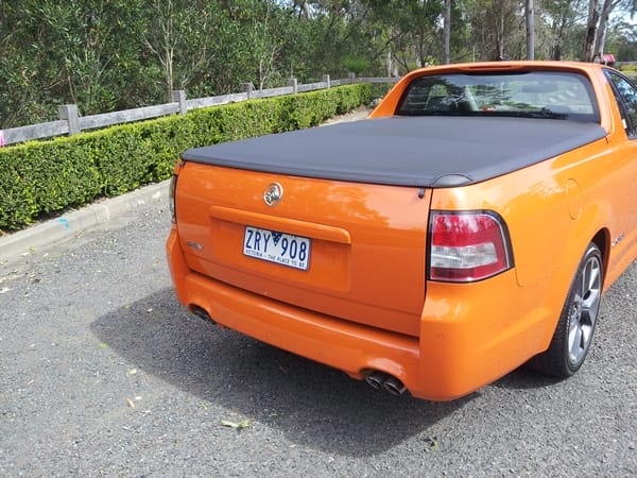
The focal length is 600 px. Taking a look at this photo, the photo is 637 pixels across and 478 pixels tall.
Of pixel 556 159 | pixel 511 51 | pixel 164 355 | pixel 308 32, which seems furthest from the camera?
pixel 511 51

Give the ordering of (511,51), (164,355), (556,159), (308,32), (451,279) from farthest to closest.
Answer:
(511,51) > (308,32) > (164,355) > (556,159) > (451,279)

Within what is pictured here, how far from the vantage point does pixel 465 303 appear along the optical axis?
229 cm

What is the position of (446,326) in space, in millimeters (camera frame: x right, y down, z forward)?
(485, 332, 2277)

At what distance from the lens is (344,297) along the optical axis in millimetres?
2559

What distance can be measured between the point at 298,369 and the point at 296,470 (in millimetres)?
920

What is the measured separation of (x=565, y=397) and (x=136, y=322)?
2770 mm

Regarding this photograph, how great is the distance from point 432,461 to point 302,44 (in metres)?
16.2

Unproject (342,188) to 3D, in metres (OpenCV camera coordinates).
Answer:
(0.10, -0.21, 2.52)

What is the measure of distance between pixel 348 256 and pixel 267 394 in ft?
3.63

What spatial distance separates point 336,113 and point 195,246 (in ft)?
48.9

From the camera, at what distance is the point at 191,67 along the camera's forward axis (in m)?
12.6

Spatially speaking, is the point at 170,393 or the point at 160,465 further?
the point at 170,393

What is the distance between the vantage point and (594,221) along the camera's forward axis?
3.05m

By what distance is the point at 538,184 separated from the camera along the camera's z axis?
2611 millimetres

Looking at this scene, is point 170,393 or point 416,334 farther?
point 170,393

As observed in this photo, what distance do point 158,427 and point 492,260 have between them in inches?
70.1

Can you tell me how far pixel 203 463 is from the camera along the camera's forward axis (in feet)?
8.71

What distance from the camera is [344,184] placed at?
252 cm

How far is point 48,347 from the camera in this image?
3854mm

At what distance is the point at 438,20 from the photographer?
85.9 feet

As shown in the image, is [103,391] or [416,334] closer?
[416,334]

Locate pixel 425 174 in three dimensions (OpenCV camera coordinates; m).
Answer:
(0.42, -0.25, 2.37)
